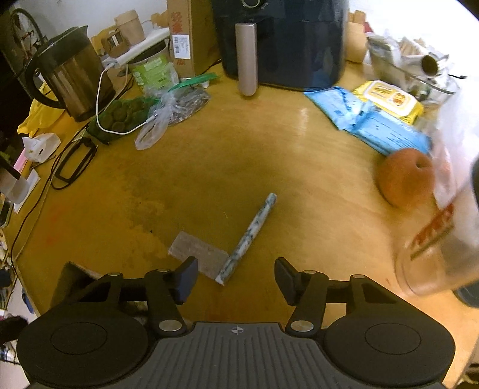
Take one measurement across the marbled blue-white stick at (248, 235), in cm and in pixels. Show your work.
Actual size ~ 12.1 cm
Endpoints: (218, 283), (276, 194)
Size in the image = sqrt((276 - 218)**2 + (283 - 194)**2) = 106 px
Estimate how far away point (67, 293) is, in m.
0.185
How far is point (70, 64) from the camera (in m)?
0.360
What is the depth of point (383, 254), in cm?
21.9
